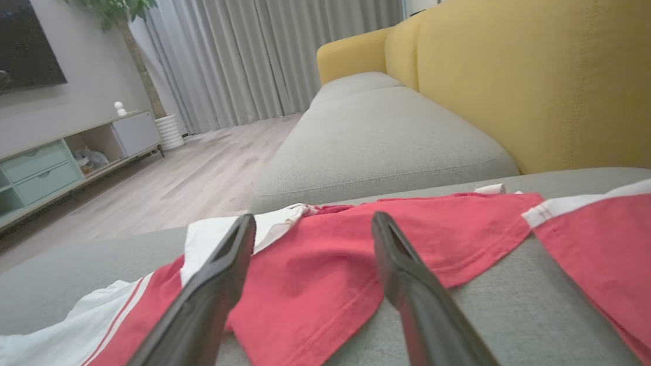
camera-to-point at (524, 317) distance: 0.193m
the point at (230, 52) camera depth: 3.460m
camera-to-point at (520, 83) distance: 0.563m
depth of the point at (535, 330): 0.183m
